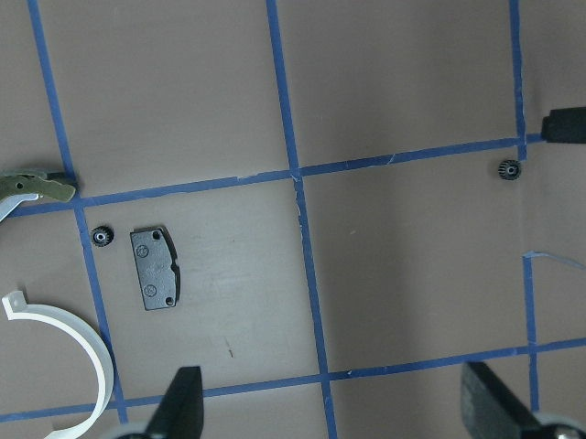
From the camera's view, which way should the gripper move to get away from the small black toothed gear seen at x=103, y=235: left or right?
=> Right
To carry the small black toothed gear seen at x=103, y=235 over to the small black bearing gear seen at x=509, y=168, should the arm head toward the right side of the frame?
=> Yes
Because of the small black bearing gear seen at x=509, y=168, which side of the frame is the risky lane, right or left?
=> Right
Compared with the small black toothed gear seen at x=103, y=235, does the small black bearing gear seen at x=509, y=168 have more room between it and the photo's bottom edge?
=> Yes
